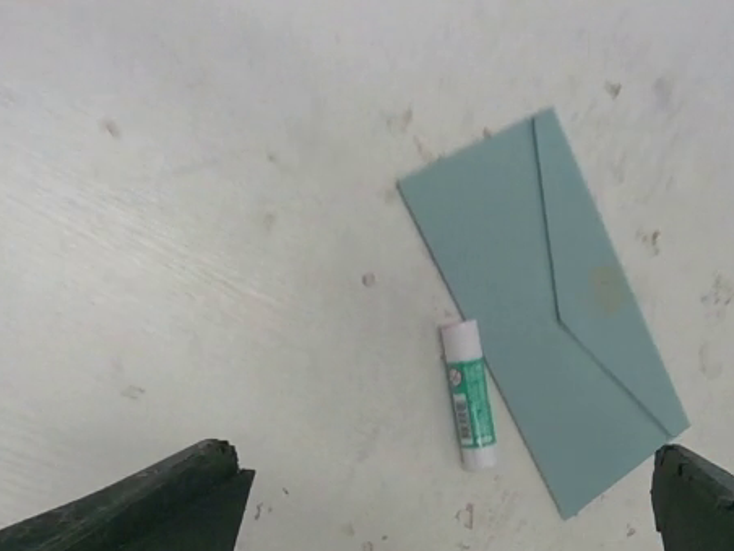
How far does the TCP still need to travel forward to reach the level of the green label at (463, 371)? Answer: 0.165 m
Which direction and how far sideways to align the fingertips with the envelope at (502, 207)? Answer: 0.022 m right
